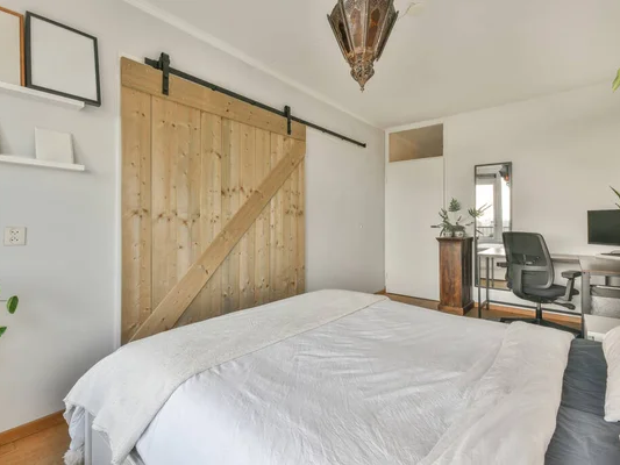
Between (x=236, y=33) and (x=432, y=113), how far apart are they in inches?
114

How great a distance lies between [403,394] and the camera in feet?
3.44

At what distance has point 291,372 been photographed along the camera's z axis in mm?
1199

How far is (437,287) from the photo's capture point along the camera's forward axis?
457cm

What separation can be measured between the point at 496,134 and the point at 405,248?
1.91 meters

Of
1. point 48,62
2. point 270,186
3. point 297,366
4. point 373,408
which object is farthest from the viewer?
point 270,186

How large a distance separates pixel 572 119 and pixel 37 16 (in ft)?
16.0

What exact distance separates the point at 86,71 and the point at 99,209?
2.71 feet

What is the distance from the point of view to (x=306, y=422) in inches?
34.9

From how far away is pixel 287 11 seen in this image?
2.25 m

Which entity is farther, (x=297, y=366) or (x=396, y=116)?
(x=396, y=116)

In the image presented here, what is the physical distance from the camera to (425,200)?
184 inches

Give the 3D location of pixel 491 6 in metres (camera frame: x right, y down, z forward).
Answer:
(1.25, -1.56, 2.22)

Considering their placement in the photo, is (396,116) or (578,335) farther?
(396,116)

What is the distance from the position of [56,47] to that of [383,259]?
437 cm

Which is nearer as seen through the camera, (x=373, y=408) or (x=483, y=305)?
(x=373, y=408)

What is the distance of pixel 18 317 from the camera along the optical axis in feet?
5.54

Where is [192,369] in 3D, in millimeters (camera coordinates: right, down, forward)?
(-431, 500, 1158)

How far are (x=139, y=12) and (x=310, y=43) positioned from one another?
4.18 feet

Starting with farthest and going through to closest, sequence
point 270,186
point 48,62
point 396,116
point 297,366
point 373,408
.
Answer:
point 396,116 → point 270,186 → point 48,62 → point 297,366 → point 373,408

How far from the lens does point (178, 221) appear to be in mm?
2341

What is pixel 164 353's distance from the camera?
1.27m

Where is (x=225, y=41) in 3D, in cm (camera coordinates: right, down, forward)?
(-71, -158, 262)
